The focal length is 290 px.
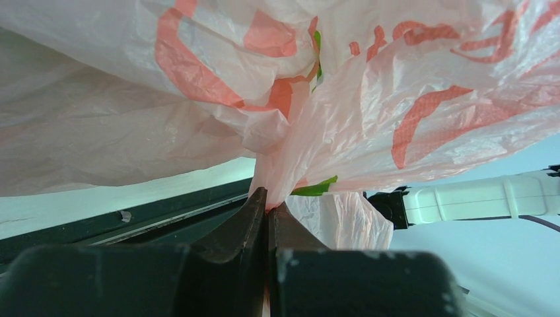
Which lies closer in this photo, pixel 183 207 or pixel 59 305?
pixel 59 305

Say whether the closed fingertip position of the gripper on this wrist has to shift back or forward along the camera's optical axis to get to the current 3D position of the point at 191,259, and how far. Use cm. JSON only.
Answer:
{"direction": "back", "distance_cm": 11.4}

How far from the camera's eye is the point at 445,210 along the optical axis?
43.2cm

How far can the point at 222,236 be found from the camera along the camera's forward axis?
0.08 metres

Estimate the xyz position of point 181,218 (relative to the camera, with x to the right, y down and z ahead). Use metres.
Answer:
(-0.091, 0.053, 0.266)

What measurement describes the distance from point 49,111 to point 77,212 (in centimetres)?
6.5

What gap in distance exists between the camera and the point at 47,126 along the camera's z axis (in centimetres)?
16.1

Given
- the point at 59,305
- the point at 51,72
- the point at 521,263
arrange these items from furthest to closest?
the point at 521,263, the point at 51,72, the point at 59,305

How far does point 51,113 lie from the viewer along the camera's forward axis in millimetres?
162

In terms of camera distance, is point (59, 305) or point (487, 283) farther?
point (487, 283)

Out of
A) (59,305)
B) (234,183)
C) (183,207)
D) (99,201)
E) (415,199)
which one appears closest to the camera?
(59,305)

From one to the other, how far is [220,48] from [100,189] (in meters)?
0.13

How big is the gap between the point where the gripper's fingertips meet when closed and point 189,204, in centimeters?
14.4

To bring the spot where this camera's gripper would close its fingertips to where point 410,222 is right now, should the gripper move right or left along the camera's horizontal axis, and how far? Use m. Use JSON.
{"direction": "right", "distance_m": 0.218}

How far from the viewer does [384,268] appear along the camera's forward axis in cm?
3.1

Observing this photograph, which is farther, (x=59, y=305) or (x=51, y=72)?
(x=51, y=72)

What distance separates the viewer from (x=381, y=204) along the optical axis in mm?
478

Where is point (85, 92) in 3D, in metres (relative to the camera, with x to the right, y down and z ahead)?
(-0.117, -0.042, 0.171)

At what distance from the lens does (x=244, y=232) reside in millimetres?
87

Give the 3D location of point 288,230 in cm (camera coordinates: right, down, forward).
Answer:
(0.3, 2.1, 9.0)

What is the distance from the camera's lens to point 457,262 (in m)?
0.74

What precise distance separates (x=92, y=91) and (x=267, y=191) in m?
0.13

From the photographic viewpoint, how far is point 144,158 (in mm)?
203

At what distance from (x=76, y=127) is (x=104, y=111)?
0.02m

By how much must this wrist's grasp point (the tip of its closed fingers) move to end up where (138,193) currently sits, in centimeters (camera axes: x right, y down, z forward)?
(-10.0, 0.7, 6.4)

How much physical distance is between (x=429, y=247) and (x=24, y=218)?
33.41 inches

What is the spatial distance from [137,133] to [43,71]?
6.0 cm
